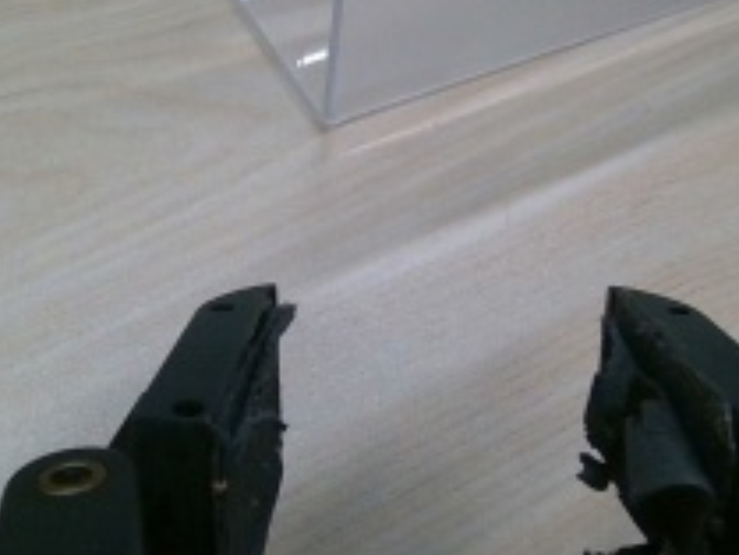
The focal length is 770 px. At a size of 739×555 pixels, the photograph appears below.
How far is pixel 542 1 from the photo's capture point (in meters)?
0.176

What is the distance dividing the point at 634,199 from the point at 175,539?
0.132 metres

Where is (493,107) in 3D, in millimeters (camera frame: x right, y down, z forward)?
(29, -39, 181)

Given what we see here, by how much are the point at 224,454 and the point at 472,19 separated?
4.94 inches

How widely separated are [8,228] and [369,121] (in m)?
0.078

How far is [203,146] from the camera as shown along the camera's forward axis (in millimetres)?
165

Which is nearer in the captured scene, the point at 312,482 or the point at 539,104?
the point at 312,482

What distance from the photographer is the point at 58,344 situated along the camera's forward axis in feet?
0.451

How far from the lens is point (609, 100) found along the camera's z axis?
0.186 metres

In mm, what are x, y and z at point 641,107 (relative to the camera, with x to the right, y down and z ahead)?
(66, -41, 186)

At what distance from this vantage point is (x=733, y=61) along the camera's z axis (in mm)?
199

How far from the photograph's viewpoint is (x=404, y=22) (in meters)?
0.157

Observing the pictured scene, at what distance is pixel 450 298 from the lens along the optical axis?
15.1 centimetres

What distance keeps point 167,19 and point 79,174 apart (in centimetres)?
4.9

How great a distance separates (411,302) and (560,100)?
0.069m

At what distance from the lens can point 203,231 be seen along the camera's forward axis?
154 mm

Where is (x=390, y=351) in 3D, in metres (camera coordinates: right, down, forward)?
(0.004, 0.014, 0.144)

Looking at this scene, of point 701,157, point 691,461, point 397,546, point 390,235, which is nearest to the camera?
point 691,461

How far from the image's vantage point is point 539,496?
13.1 centimetres

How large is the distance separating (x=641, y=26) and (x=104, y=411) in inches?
6.46

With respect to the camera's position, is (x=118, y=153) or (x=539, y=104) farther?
(x=539, y=104)

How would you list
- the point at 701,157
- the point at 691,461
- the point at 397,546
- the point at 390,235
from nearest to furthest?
1. the point at 691,461
2. the point at 397,546
3. the point at 390,235
4. the point at 701,157

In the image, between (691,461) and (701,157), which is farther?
(701,157)
